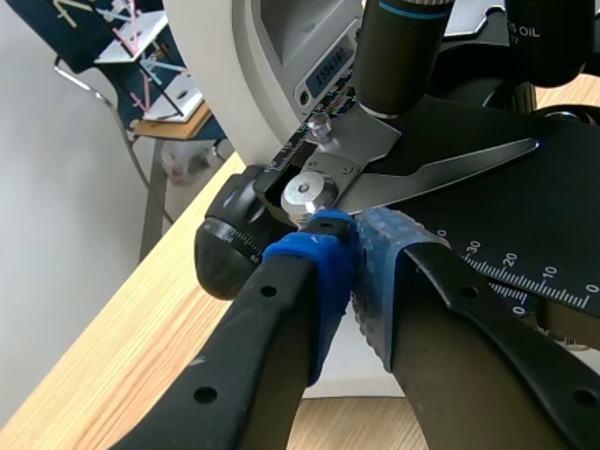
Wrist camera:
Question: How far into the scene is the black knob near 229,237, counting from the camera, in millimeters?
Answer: 236

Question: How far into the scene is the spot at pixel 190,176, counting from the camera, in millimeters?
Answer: 1543

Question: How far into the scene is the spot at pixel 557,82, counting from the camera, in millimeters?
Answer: 148

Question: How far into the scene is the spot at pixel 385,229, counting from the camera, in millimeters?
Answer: 117

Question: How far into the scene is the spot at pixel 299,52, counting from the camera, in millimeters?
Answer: 203

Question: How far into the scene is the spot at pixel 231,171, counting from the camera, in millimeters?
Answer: 508

